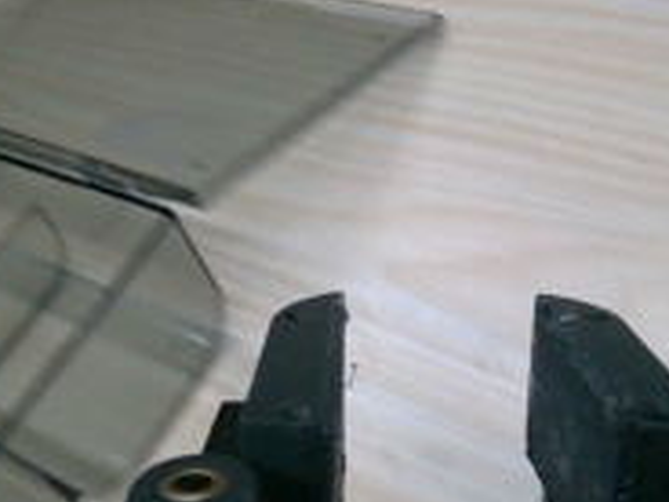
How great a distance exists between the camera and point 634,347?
8.6 cm

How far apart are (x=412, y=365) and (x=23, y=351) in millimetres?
112

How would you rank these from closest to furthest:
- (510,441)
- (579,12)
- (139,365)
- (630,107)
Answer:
(510,441), (139,365), (630,107), (579,12)

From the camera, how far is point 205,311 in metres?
0.199

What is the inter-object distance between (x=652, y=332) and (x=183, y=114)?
168 millimetres

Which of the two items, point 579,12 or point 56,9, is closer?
point 579,12

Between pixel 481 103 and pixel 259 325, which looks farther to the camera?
pixel 481 103

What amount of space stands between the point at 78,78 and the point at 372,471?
0.645 feet

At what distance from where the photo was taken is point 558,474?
0.089 m

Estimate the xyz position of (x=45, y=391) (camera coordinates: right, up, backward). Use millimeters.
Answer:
(-76, -37, -210)

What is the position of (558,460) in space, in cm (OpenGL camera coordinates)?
(2.6, -2.4, -8.9)

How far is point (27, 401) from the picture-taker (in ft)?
0.701

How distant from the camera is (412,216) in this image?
0.221 metres

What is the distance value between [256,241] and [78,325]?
0.182 ft

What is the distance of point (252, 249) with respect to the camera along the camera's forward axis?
0.749 ft

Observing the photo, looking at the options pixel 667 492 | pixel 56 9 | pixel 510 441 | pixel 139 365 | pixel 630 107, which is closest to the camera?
pixel 667 492

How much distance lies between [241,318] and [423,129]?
0.080 m

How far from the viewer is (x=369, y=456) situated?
0.591ft

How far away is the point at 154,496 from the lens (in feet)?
0.220

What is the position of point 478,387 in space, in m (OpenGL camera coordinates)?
(0.034, -0.032, -0.184)

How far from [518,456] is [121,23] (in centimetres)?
23.2

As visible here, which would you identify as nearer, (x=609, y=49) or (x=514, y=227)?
(x=514, y=227)

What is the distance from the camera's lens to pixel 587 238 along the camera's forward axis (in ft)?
0.662
